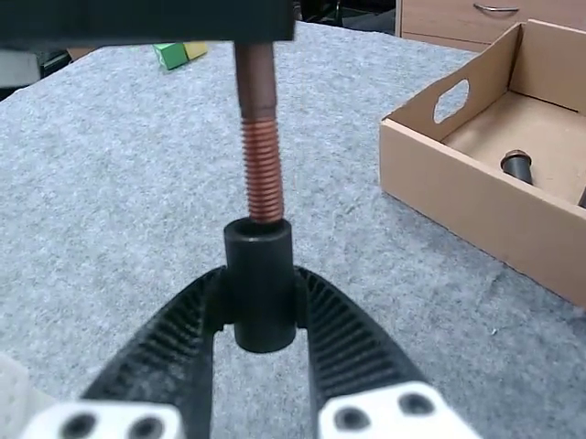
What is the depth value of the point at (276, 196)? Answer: Estimated at 114 millimetres.
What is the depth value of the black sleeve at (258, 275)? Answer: Estimated at 116 millimetres.
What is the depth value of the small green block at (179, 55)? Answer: Estimated at 505 millimetres.
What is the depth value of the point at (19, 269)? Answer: Estimated at 328 millimetres.
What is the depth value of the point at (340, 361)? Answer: Estimated at 91 millimetres.
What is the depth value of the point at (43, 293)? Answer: Estimated at 305 millimetres.
